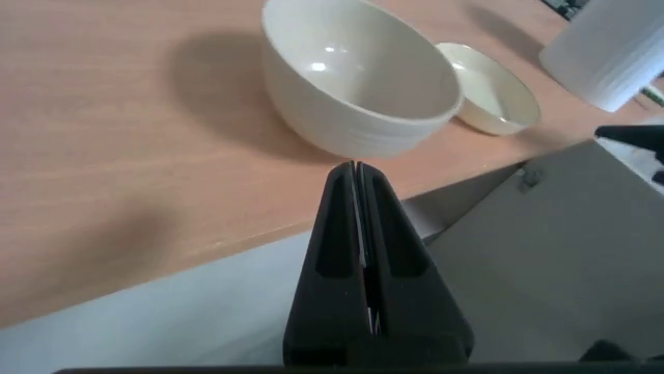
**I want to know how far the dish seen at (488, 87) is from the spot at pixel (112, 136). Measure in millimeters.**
Close to 409 mm.

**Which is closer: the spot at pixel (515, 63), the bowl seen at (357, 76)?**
Closer: the bowl seen at (357, 76)

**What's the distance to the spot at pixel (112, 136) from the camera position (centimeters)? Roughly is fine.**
Approximately 20 cm.

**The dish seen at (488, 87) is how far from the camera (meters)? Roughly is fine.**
I'd estimate 0.42 m.

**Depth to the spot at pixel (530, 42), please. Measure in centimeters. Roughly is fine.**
The depth is 63 cm.

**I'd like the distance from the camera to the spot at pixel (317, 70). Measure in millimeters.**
Maybe 289 mm.

